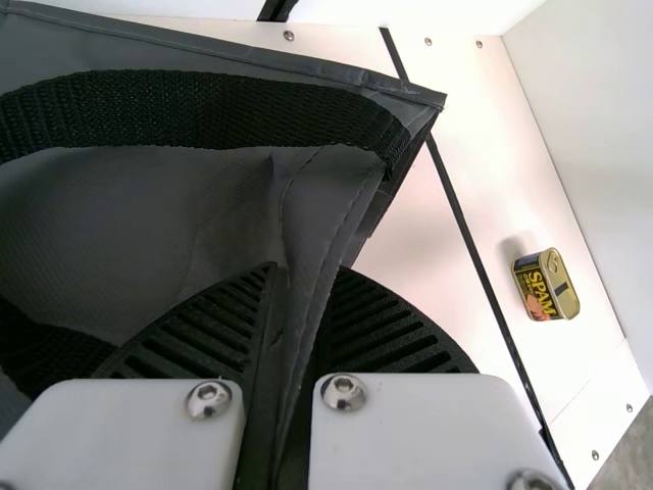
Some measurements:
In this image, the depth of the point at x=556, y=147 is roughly 722 mm.
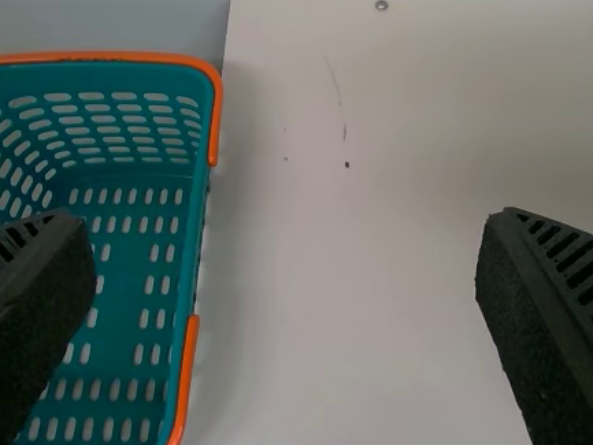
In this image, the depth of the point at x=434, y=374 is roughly 426 mm.
